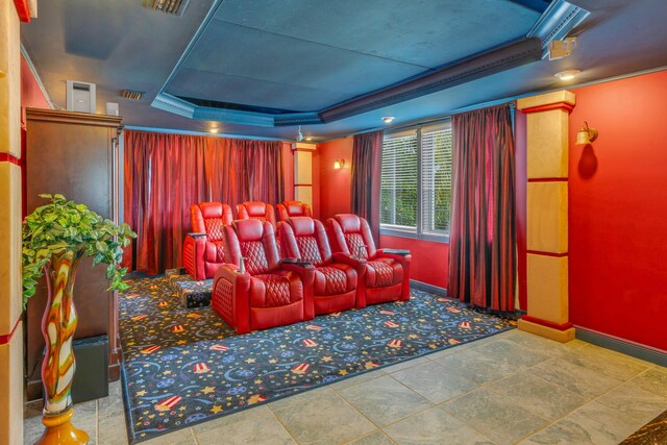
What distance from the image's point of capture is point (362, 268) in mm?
4629

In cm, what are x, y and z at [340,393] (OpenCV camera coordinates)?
(5, 118, 265)

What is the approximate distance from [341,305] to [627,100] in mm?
3408

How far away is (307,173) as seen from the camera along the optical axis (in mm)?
7680

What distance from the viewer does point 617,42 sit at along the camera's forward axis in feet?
8.67

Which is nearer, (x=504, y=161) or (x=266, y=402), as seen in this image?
(x=266, y=402)

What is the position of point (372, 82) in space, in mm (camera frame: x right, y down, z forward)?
(438, -1565, 4293)

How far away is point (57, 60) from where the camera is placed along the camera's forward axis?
122 inches

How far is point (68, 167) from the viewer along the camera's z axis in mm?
2570

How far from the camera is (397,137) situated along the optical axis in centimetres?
605

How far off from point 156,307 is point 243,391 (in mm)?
2426

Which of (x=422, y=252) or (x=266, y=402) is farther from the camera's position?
(x=422, y=252)

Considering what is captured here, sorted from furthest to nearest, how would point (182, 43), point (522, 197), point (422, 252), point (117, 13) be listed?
1. point (422, 252)
2. point (522, 197)
3. point (182, 43)
4. point (117, 13)

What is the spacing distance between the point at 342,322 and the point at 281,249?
119 centimetres

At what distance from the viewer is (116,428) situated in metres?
2.26

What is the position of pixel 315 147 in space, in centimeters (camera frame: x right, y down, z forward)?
(-37, -152, 776)

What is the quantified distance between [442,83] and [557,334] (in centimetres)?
268

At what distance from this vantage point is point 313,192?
7906 mm

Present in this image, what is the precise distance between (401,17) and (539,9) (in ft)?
3.06

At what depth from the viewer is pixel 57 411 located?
6.48ft

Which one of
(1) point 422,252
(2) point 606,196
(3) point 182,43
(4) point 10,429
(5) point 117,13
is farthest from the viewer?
(1) point 422,252

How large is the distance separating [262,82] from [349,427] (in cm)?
353

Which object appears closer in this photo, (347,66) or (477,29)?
(477,29)
